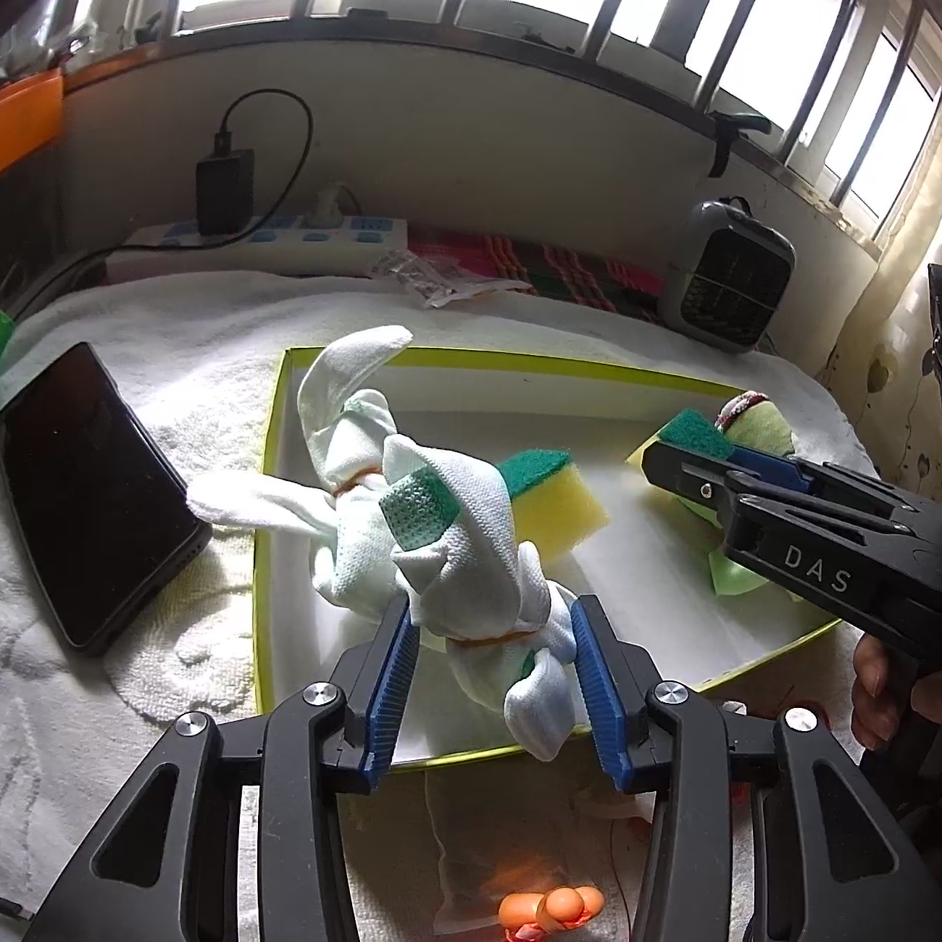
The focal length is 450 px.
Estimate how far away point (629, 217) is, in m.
0.41
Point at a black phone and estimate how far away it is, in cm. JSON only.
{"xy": [114, 524], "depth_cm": 11.8}
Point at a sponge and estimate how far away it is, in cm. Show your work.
Position in the image: (556, 511)
Endpoints: (515, 454), (574, 546)
Span in the image = √((574 - 515)² + (546 - 454)²) = 109 px
Physical span ≈ 3.7 cm
Distance from the camera = focal length × physical span / span in the image = 450 × 3.7 / 109 = 15.3 cm
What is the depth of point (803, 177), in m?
0.40
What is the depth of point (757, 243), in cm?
28.8
